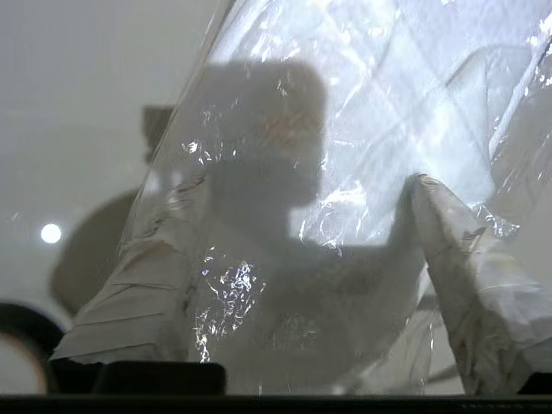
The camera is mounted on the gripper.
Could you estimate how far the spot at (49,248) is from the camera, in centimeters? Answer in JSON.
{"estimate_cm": 37.9}
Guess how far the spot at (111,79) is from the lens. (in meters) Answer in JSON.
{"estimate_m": 0.322}
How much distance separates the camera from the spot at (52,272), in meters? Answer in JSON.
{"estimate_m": 0.385}
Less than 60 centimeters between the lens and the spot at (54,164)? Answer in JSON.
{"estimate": true}
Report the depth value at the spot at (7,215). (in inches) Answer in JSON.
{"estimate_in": 14.6}
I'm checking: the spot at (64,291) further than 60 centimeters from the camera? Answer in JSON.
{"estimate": false}
